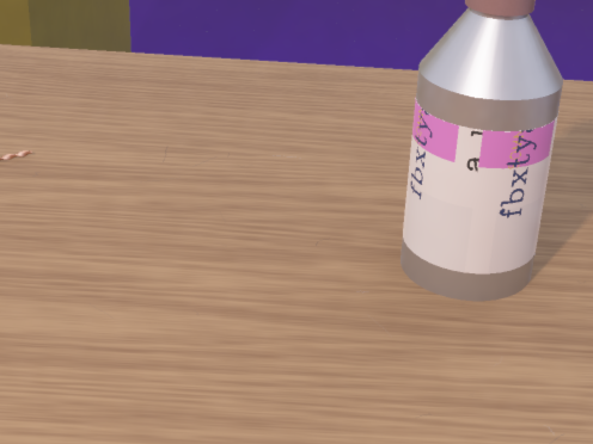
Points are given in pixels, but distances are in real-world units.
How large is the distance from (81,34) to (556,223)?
1156 mm

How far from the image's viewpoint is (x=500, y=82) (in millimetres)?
422

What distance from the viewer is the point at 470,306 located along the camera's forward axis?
0.47 metres

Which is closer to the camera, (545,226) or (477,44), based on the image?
(477,44)

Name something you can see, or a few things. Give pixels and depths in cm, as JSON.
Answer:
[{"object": "bottle", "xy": [482, 145], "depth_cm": 43.2}]

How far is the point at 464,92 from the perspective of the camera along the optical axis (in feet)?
1.40

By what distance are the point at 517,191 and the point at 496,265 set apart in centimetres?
3.8

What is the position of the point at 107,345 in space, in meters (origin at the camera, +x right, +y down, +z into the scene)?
(-0.079, 0.051, 0.432)

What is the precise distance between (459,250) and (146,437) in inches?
6.45

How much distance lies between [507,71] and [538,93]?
17mm

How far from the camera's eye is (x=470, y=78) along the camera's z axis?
0.42 metres

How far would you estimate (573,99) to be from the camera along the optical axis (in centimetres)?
70.0

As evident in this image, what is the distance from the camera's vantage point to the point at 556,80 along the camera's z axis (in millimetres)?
436

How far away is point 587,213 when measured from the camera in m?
0.55

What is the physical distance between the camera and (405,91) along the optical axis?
2.300 ft

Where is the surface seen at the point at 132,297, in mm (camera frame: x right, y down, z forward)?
(-73, 34, 464)
